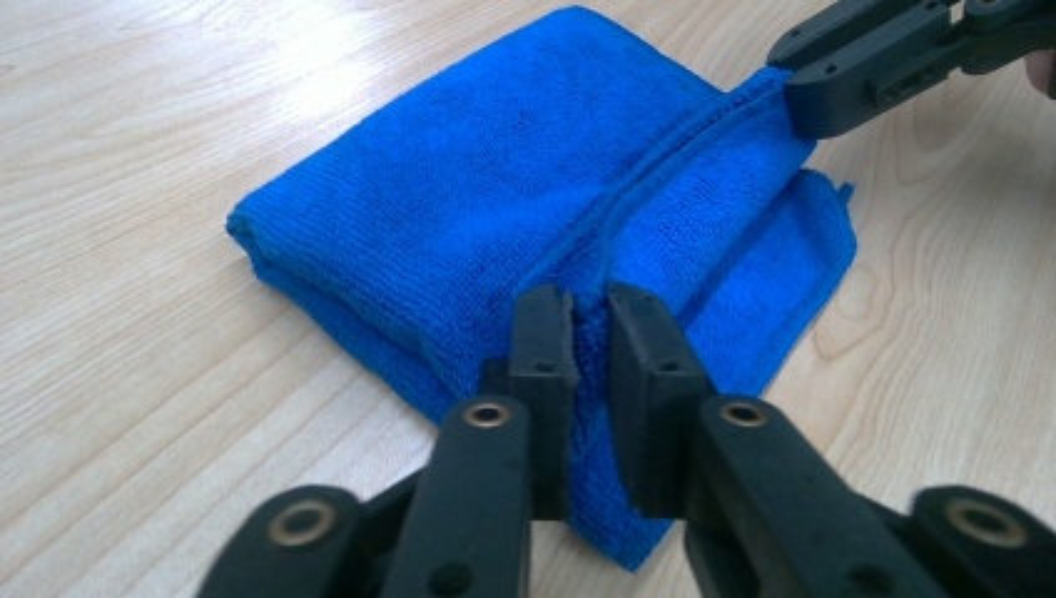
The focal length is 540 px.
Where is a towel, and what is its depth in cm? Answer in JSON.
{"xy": [566, 168], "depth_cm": 16.4}
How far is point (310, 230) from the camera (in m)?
0.135
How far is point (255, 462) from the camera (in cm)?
12.9
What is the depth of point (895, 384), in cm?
15.9
